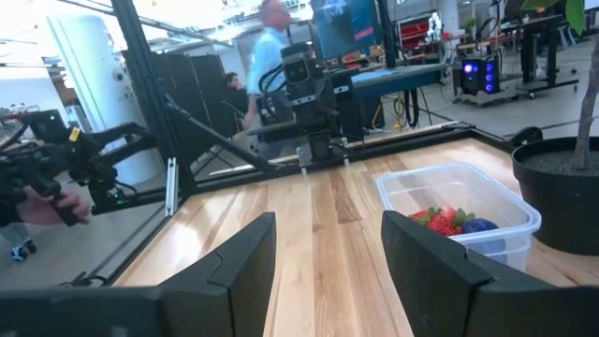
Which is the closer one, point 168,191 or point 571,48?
point 168,191

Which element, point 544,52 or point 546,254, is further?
point 544,52

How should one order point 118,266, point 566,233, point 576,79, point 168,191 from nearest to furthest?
point 566,233 → point 118,266 → point 168,191 → point 576,79

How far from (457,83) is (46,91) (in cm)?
589.4

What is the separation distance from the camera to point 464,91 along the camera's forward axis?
15.598ft

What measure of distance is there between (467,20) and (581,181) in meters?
5.570

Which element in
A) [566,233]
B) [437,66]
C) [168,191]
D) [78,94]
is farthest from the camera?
[78,94]

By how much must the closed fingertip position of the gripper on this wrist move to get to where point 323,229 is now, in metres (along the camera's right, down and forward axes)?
(0.026, 0.076, 0.379)

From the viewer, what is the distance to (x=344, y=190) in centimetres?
61.6

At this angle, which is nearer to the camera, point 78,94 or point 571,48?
point 78,94

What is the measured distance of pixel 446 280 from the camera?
67 mm

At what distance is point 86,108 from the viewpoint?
3641 mm

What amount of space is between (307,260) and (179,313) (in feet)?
1.300

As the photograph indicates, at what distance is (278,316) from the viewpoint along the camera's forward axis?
1.097 ft

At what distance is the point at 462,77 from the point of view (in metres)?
4.749

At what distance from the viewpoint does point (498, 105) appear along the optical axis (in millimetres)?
4185

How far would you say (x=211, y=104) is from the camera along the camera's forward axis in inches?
178.48

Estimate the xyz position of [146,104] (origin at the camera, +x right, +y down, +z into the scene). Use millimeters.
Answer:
(-364, -157, 715)

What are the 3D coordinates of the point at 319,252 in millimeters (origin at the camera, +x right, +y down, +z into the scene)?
(27, 116, 434)

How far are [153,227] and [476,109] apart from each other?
15.296 ft

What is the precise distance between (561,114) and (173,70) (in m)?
4.710

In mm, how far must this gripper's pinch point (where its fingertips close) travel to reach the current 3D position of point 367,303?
255

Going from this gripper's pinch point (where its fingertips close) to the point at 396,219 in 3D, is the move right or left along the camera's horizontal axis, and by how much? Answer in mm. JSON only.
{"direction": "right", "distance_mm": 20}

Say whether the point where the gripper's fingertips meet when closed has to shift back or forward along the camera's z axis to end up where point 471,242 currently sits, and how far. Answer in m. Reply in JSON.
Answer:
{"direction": "forward", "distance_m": 0.145}

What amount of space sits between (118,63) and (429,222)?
4525mm

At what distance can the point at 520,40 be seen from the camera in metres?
4.154

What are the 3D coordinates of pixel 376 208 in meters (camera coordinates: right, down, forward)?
(0.128, 0.063, 0.515)
